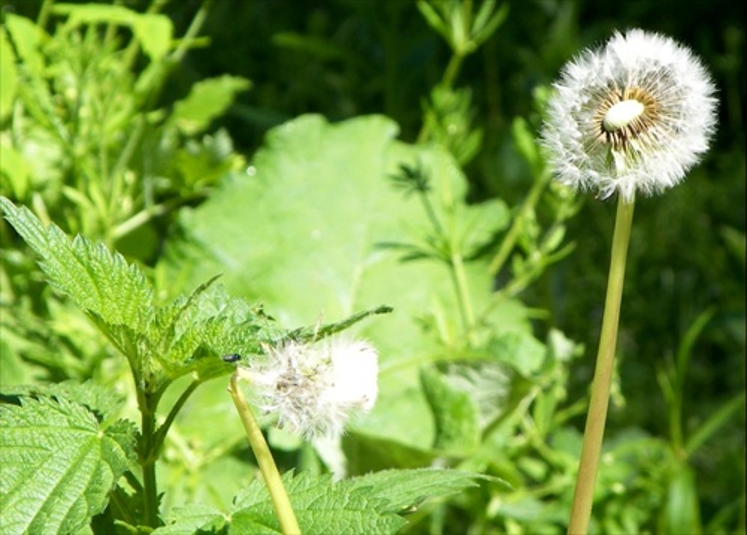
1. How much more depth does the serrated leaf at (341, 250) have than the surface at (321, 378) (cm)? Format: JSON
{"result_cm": 30.1}
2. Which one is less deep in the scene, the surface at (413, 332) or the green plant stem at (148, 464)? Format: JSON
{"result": "green plant stem at (148, 464)"}
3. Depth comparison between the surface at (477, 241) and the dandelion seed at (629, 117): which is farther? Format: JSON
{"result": "surface at (477, 241)"}
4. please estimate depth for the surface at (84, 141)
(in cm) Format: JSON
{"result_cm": 67.0}
